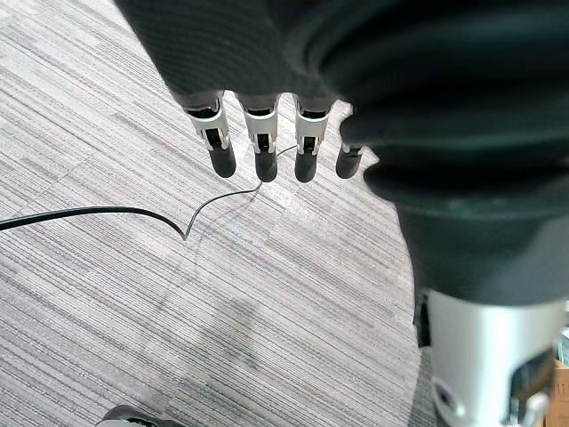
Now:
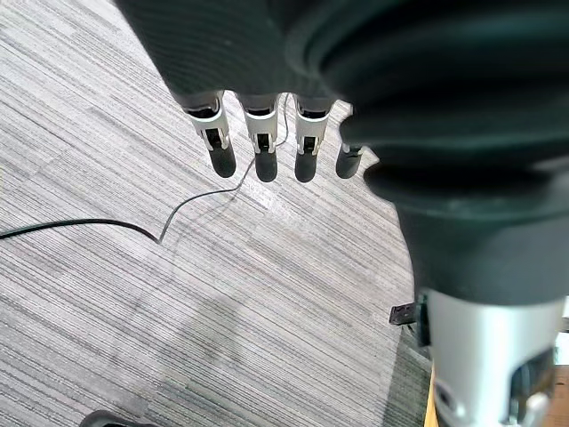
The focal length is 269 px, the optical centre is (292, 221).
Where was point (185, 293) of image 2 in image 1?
[205, 291]
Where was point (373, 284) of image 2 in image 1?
[395, 284]
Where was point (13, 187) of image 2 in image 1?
[43, 189]
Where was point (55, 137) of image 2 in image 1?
[82, 142]
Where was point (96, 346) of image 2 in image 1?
[120, 342]
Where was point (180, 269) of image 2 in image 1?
[200, 267]
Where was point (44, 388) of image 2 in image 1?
[70, 381]
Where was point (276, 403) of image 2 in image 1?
[296, 404]
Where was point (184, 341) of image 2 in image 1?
[204, 338]
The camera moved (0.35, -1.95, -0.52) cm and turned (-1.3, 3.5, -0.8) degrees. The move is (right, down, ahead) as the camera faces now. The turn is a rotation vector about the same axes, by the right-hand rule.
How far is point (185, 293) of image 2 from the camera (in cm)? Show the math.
Same point in image 1: (205, 291)
Lens distortion: small
Corrected for the turn = (205, 291) rotated by (1.3, -3.5, 0.8) degrees = (186, 285)
Disparity in y = 285 - 293 = -8 px, too small to triangulate
Estimated depth ≈ 58.3 cm
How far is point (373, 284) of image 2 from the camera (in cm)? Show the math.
Same point in image 1: (395, 284)
Lens distortion: small
Corrected for the turn = (395, 284) rotated by (1.3, -3.5, 0.8) degrees = (375, 278)
Disparity in y = 278 - 284 = -6 px, too small to triangulate
Estimated depth ≈ 78.7 cm
